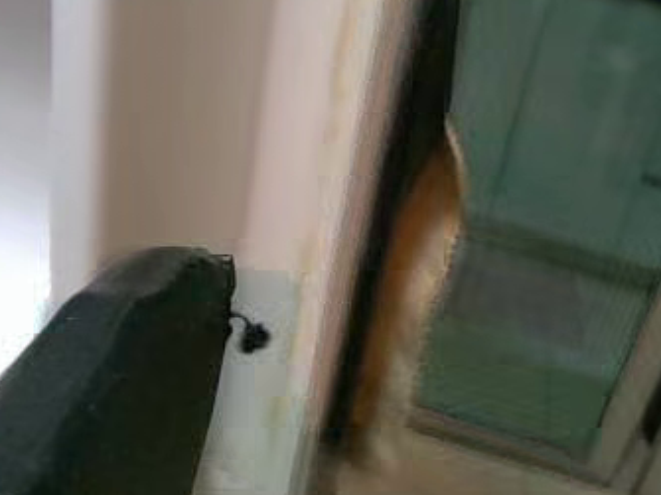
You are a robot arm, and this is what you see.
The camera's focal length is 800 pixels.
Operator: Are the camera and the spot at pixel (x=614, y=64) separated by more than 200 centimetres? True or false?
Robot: False
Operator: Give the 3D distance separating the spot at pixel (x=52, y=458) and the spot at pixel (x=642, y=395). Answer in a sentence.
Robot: They're about 120.9 centimetres apart.
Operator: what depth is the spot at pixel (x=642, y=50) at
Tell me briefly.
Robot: Depth: 95.2 centimetres.
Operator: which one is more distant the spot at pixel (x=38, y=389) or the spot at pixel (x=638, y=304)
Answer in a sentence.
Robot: It would be the spot at pixel (x=638, y=304).
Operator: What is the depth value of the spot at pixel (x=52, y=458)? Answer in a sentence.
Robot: The camera is 6.4 centimetres from the spot at pixel (x=52, y=458).
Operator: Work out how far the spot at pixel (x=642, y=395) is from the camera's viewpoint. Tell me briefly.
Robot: Looks like 115.4 centimetres.
